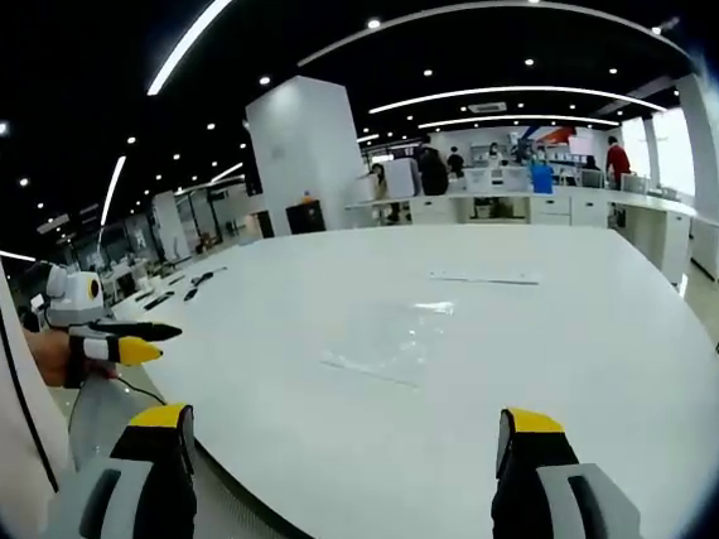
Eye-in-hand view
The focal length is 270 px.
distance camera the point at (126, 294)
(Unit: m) About 3.60 metres from the camera.
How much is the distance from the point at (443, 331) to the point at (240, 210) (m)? About 6.19 metres apart.
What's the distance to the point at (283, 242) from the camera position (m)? Maybe 1.51 metres.
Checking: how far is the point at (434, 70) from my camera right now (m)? Roughly 3.46 metres.
